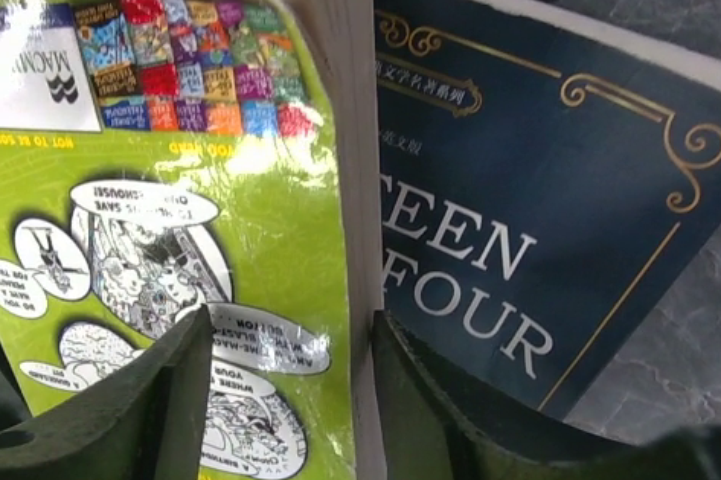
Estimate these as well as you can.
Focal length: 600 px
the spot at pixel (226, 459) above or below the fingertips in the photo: Below.
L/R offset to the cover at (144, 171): 3.2 centimeters left.
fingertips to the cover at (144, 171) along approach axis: 1.8 centimeters.
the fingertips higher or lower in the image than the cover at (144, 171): Lower.
